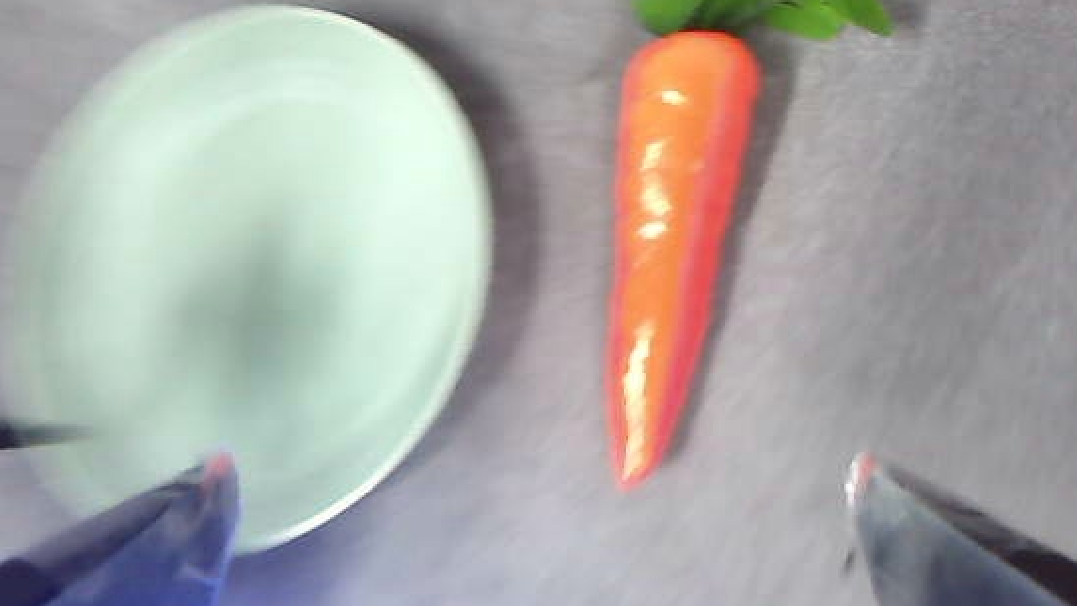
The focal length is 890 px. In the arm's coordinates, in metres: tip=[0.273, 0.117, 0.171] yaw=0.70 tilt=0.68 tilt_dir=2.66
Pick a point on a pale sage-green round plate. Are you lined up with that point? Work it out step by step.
Pale sage-green round plate: pixel (251, 249)
Spot straight below the gripper: (696, 509)
Offset right in the picture ≈ -0.167 m
Offset up in the picture ≈ 0.098 m
Picture right, in the arm's axes = (cos(yaw), sin(yaw)) = (cos(0.70), sin(0.70)) = (0.765, 0.644)
Picture up, in the arm's axes = (-sin(yaw), cos(yaw)) = (-0.644, 0.765)
Move = offset right · picture right + offset up · picture up = -0.167 · (0.765, 0.644) + 0.098 · (-0.644, 0.765) = (-0.191, -0.033) m
New position = tip + move = (0.273, 0.117) + (-0.191, -0.033) = (0.082, 0.084) m
Distance to move = √((-0.191)² + (-0.033)²) = 0.194 m
Lined up (within 0.02 m)? 0.194 ≥ 0.02, so no
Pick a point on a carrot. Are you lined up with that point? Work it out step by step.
Carrot: pixel (690, 83)
Spot straight below the gripper: (696, 509)
Offset right in the picture ≈ 0.009 m
Offset up in the picture ≈ 0.122 m
Picture right, in the arm's axes = (cos(yaw), sin(yaw)) = (cos(0.70), sin(0.70)) = (0.765, 0.644)
Picture up, in the arm's axes = (-sin(yaw), cos(yaw)) = (-0.644, 0.765)
Move = offset right · picture right + offset up · picture up = 0.009 · (0.765, 0.644) + 0.122 · (-0.644, 0.765) = (-0.072, 0.099) m
New position = tip + move = (0.273, 0.117) + (-0.072, 0.099) = (0.201, 0.216) m
Distance to move = √((-0.072)² + 0.099²) = 0.122 m
Lined up (within 0.02 m)? 0.122 ≥ 0.02, so no
